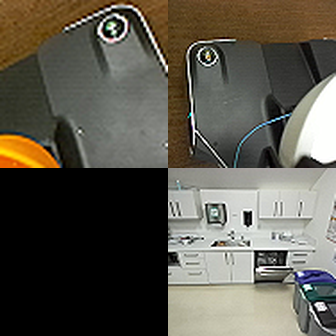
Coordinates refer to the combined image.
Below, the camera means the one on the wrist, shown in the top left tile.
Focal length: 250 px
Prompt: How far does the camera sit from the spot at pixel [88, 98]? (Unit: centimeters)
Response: 48.9

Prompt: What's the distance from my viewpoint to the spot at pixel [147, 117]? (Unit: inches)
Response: 17.6

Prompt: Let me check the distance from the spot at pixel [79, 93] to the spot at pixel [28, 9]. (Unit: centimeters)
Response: 45.3

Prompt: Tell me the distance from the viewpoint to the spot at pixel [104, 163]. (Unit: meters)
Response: 0.446

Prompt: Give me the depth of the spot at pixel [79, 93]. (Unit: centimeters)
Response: 49.8

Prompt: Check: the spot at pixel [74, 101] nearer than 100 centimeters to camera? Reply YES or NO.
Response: YES

